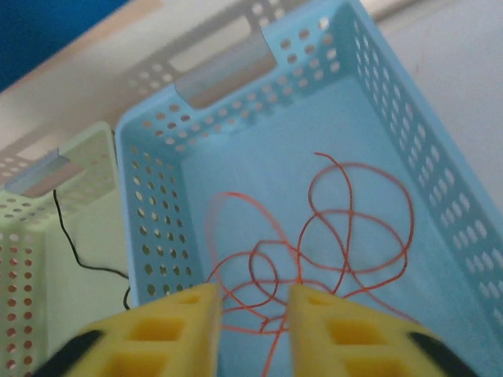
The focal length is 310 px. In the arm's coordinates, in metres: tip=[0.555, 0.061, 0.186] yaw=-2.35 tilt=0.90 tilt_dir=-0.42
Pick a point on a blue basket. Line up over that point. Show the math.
Blue basket: at (154, 204)
Where the gripper would land: (337, 301)
Offset right in the picture: about -0.137 m
Offset up in the picture: about 0.076 m
Picture right, in the arm's axes = (cos(yaw), sin(yaw)) = (cos(-2.35), sin(-2.35)) = (-0.703, -0.711)
Picture up, in the arm's axes = (-sin(yaw), cos(yaw)) = (0.711, -0.703)
Move = offset right * picture right + offset up * picture up = -0.137 * (-0.703, -0.711) + 0.076 * (0.711, -0.703) = (0.150, 0.044) m
Target = tip + move = (0.555, 0.061) + (0.150, 0.044) = (0.705, 0.105) m
Distance to move = sqrt(0.150^2 + 0.044^2) = 0.156 m
Lined up already (within 0.02 m)? 0.156 >= 0.02, so no
